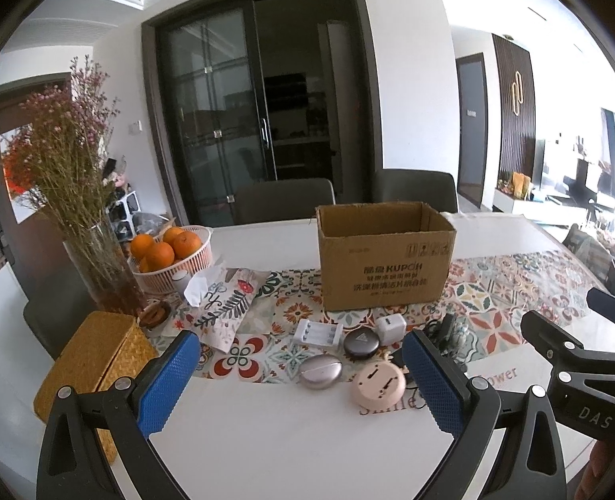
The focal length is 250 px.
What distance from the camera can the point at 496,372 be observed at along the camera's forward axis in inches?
10.50

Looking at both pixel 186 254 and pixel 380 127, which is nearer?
pixel 186 254

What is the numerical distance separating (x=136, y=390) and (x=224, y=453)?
272mm

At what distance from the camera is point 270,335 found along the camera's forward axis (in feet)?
1.328

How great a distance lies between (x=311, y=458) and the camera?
0.217 m

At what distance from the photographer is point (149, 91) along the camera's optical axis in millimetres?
1197

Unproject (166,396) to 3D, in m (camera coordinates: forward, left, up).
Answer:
(0.070, 0.054, -0.055)

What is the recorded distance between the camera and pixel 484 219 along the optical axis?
2.389ft

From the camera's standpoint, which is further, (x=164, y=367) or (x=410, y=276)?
(x=410, y=276)

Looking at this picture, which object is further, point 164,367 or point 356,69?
point 356,69

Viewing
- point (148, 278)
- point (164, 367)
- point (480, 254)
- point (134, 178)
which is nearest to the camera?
point (164, 367)

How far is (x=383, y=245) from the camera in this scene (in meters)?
0.358

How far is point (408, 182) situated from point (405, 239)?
0.700m

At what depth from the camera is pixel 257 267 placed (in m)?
0.595

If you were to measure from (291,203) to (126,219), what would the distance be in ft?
4.792

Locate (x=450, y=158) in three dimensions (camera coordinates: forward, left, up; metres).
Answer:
(1.441, -1.015, 0.660)

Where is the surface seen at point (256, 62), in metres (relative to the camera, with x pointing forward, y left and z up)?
(1.240, 0.322, 1.244)

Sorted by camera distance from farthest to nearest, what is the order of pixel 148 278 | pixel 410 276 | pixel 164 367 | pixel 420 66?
pixel 420 66, pixel 148 278, pixel 410 276, pixel 164 367

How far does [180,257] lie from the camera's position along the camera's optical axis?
52.8 cm

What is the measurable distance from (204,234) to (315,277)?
0.345 m

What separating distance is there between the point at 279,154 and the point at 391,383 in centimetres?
190.9

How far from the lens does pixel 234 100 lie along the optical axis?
1396mm

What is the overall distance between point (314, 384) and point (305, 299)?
0.658 ft
